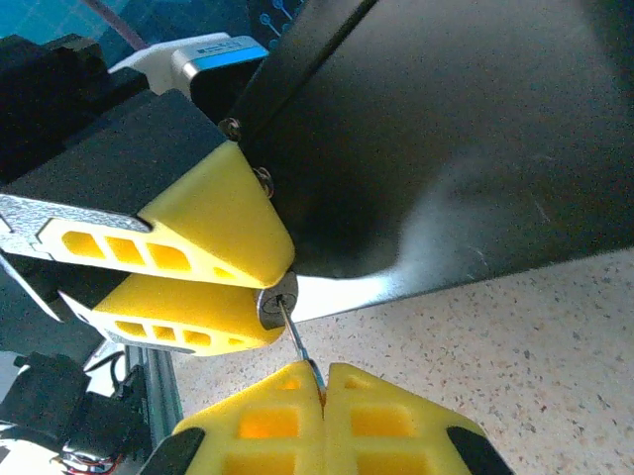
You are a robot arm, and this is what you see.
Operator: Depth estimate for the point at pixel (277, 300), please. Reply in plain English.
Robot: Estimated at 4.7 inches.
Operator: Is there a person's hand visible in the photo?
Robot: No, there is no hand in view.
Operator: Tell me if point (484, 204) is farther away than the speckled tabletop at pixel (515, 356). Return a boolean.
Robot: False
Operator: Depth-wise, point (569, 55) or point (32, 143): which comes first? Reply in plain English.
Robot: Looks like point (569, 55).
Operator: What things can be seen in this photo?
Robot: Yellow gripper fingers, a dark panel, a round metal piece, a thin metal piece, a speckled surface, cables and robot parts
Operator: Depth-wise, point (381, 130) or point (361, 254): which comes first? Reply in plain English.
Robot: Point (381, 130) is nearer.
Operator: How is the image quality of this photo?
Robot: It is a bit grainy and soft, with a bright glare on the edge of the dark panel.
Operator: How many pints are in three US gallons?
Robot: 24 pints
